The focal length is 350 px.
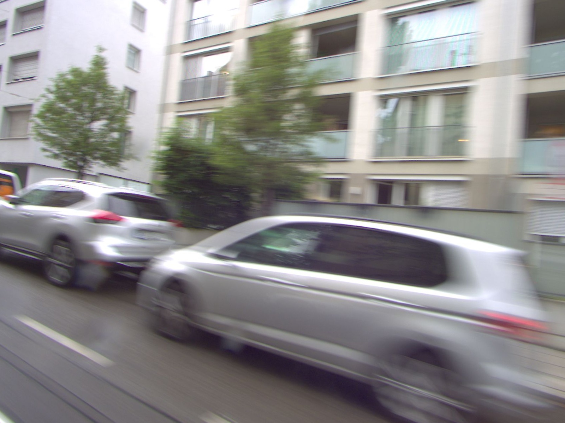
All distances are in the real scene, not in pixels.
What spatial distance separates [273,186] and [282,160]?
4.64ft

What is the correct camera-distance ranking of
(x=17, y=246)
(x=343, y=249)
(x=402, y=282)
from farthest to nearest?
(x=17, y=246) → (x=343, y=249) → (x=402, y=282)

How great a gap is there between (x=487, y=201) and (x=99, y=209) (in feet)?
31.9

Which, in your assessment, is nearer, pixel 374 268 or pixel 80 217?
pixel 374 268

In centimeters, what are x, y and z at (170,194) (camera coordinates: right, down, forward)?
(-324, -49, 1044)

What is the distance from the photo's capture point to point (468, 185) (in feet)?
33.2

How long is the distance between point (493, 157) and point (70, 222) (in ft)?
34.4

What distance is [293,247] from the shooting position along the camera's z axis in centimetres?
515

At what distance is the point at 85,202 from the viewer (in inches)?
233

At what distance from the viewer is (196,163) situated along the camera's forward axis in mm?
10134

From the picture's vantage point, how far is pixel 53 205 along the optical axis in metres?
6.37

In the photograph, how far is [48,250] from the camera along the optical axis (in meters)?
6.06

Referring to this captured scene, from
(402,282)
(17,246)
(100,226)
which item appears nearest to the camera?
(402,282)

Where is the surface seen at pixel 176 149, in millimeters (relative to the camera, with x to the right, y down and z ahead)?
(-3063, -1721, 10388)

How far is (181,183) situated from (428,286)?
872cm

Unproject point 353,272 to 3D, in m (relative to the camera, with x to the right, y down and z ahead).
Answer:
(0.64, 0.53, 3.08)

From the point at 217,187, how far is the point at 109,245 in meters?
6.18

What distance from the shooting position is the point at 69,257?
5.72 m

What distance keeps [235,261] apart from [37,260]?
447 cm

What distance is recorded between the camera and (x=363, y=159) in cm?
1193

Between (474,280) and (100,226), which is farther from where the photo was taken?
(100,226)

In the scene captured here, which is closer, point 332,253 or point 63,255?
point 332,253

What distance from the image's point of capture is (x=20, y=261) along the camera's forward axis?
752 cm
